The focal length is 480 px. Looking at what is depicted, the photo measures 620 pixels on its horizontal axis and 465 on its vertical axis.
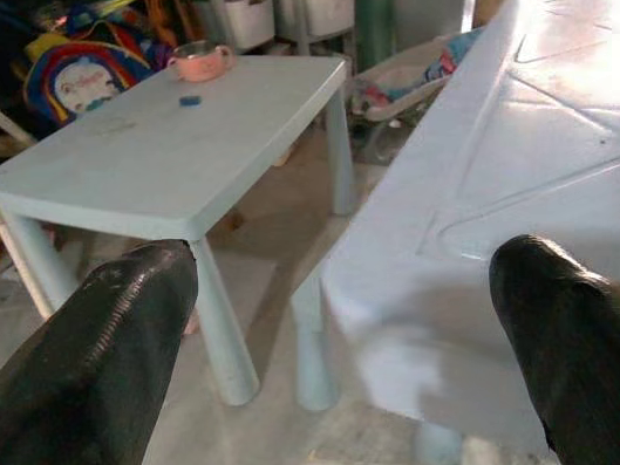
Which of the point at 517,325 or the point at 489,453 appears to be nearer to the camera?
the point at 517,325

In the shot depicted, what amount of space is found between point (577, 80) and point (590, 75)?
0.012 metres

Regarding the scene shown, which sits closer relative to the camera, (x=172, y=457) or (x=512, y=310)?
(x=512, y=310)

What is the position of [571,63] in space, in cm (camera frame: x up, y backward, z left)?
(10.5, -29.6, -16.2)

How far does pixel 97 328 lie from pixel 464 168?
17.6 centimetres

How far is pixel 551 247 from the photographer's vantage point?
9.1 cm

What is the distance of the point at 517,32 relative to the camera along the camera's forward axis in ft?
1.208

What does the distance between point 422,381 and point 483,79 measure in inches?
8.48

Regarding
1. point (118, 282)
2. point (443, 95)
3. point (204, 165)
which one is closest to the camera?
point (118, 282)

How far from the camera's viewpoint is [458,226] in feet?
0.571

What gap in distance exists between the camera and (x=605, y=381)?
67 mm

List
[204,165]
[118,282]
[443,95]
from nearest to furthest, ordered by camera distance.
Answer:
1. [118,282]
2. [443,95]
3. [204,165]

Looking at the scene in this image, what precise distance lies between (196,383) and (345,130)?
725 millimetres

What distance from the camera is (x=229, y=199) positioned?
77.5 cm

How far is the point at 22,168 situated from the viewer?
90.8 centimetres

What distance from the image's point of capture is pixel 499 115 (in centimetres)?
24.7

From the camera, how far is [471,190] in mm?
192

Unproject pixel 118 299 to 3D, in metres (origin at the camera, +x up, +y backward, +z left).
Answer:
(-0.010, -0.072, 0.029)

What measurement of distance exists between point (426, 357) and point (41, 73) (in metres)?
1.395

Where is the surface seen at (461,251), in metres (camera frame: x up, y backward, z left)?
(-0.006, -0.163, -0.052)

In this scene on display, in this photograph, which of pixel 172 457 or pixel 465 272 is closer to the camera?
pixel 465 272

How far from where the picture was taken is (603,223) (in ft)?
0.540

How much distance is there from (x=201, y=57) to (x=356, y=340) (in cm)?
111.2
